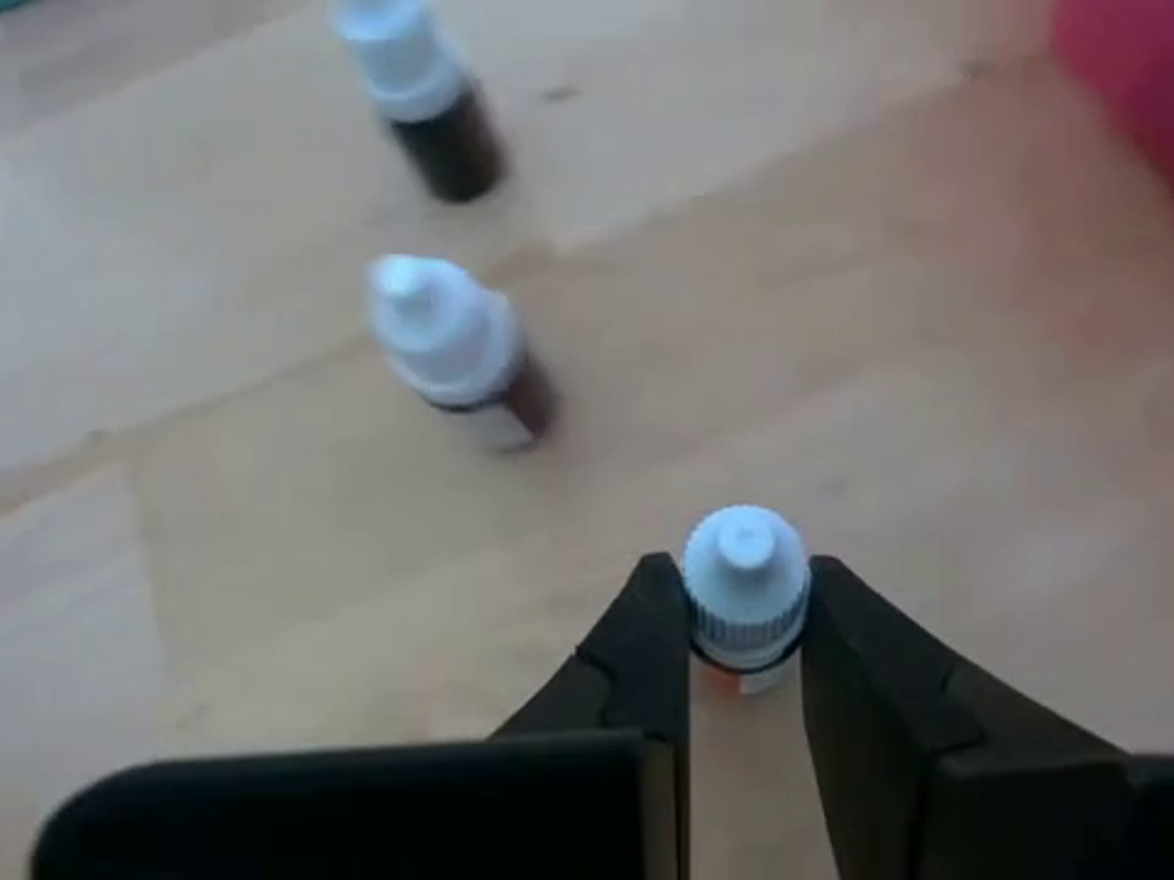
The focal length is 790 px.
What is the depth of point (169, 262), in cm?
16.7
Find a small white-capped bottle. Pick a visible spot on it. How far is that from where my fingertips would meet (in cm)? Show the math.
Where the fingertips would meet: pixel (745, 586), depth ≈ 11.0 cm
Small white-capped bottle: pixel (744, 558), depth ≈ 8.7 cm
Ahead = object depth - fingertip depth = 8.7 - 11.0 = -2.3 cm
Right of the fingertips ≈ -0.2 cm
Down from the fingertips ≈ -0.7 cm
Total distance = sqrt(ahead^2 + right^2 + down^2) = sqrt((-2.3)^2 + (-0.2)^2 + (-0.7)^2) = 2.4 cm
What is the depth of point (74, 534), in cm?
15.1
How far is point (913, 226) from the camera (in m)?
0.15
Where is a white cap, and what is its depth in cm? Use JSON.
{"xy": [407, 59], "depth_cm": 13.2}
